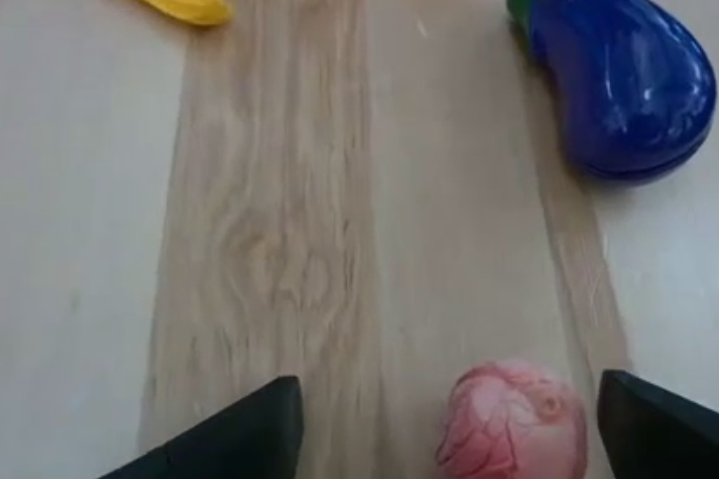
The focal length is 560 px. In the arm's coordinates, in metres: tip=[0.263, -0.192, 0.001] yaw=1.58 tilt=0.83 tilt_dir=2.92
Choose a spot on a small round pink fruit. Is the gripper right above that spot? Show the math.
Small round pink fruit: at (514, 441)
Spot straight below the gripper: (446, 398)
Gap right in the image ≈ 0.009 m
Gap up in the image ≈ -0.010 m
Image right, in the arm's axes = (cos(yaw), sin(yaw)) = (cos(1.58), sin(1.58)) = (-0.009, 1.000)
Image up, in the arm's axes = (-sin(yaw), cos(yaw)) = (-1.000, -0.009)
Move = gap right × image right + gap up × image up = 0.009 × (-0.009, 1.000) + (-0.010) × (-1.000, -0.009) = (0.010, 0.009) m
Target = tip + move = (0.263, -0.192) + (0.010, 0.009) = (0.273, -0.183) m
Length of the move = √(0.010² + 0.009²) = 0.013 m
Lined up (within 0.02 m)? 0.013 < 0.02, so yes
